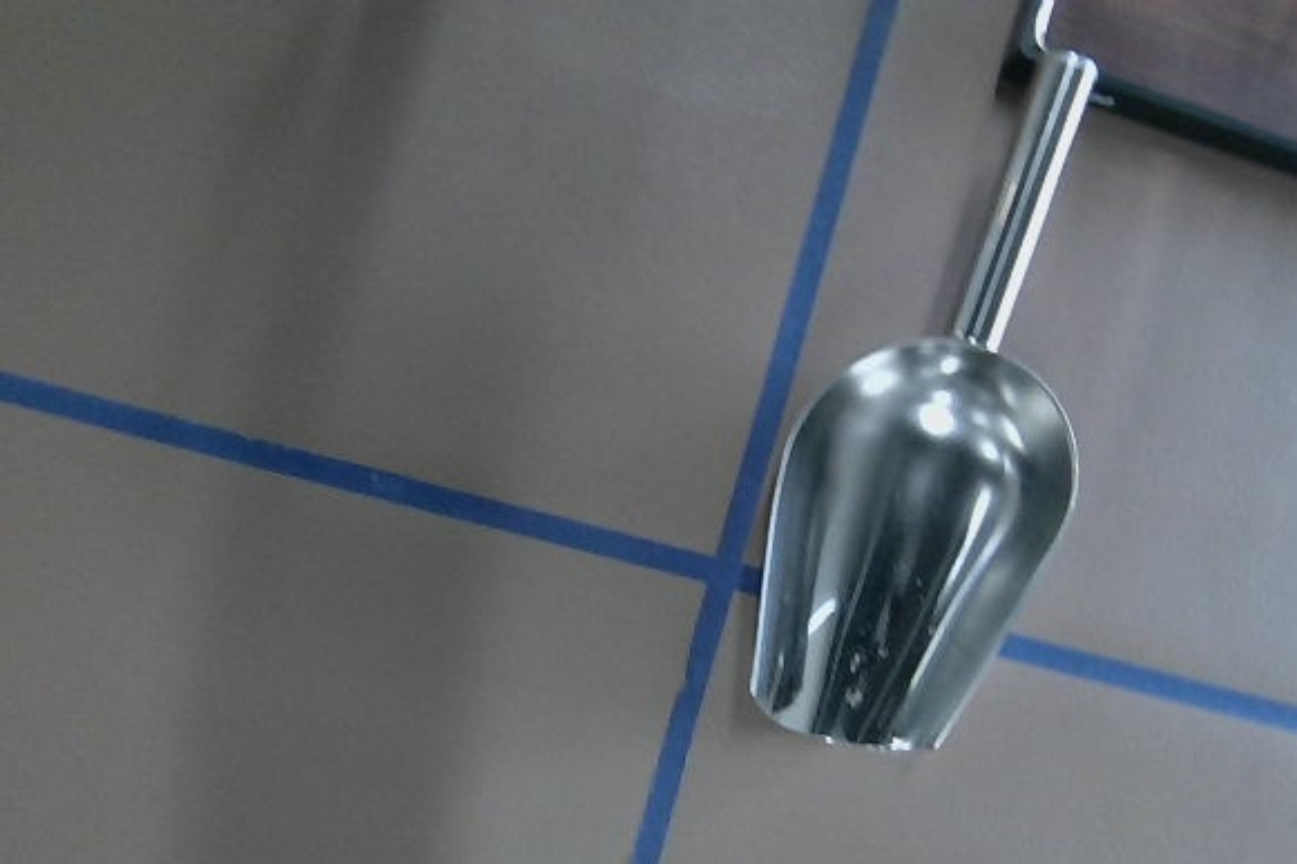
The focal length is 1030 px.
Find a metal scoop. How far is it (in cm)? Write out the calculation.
Position in the image: (925, 492)
Edges: (869, 357), (1074, 466)
Apparent size = √((1074 − 869)² + (466 − 357)²) = 232 px
True size ≈ 7.5 cm
Distance from the camera = focal length × true size / apparent size = 1030 × 7.5 / 232 = 33.3 cm
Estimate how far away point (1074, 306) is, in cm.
37.7
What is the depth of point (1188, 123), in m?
0.38
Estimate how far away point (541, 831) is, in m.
0.36
